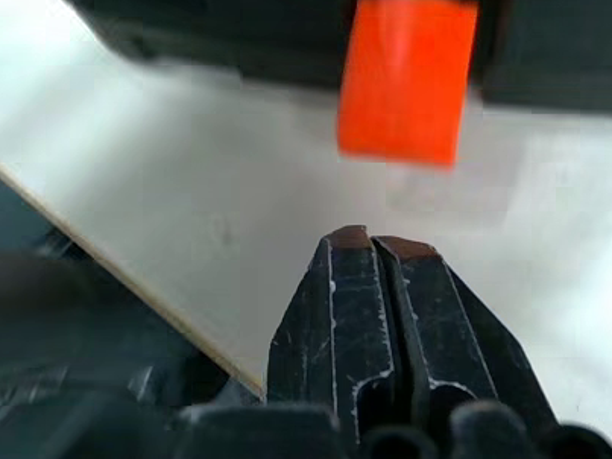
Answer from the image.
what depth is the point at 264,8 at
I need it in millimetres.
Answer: About 152mm from the camera.
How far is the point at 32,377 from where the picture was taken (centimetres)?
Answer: The depth is 45.2cm.
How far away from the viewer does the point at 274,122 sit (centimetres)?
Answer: Estimated at 18.9cm.
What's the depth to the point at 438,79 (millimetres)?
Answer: Close to 129mm.
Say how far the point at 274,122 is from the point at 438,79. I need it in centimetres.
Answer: I get 7.1cm.
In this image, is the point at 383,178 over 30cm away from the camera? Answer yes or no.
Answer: no
